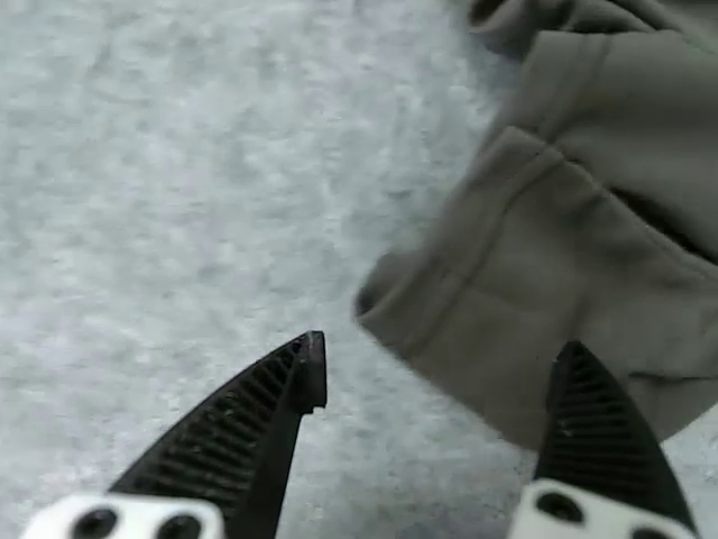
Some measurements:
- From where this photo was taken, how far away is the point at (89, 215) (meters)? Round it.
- I'd say 0.18 m.
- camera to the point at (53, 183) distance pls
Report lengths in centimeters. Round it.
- 17 cm from the camera.
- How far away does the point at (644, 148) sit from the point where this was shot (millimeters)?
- Close to 147 mm.
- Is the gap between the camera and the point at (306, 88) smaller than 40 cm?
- Yep
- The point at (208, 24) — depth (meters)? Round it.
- 0.17 m or so.
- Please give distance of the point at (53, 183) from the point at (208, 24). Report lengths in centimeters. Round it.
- Estimated: 8 cm.
